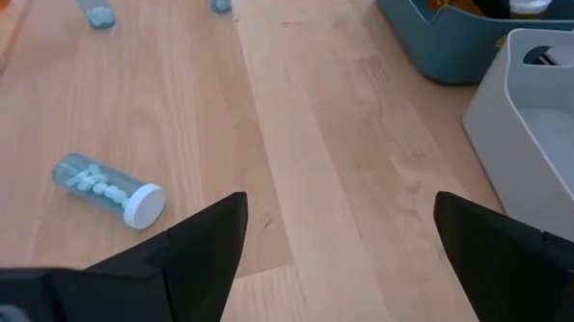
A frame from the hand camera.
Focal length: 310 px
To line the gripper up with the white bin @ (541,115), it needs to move 21.1 centimeters right.
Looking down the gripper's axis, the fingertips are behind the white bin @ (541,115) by 19.5 centimeters.
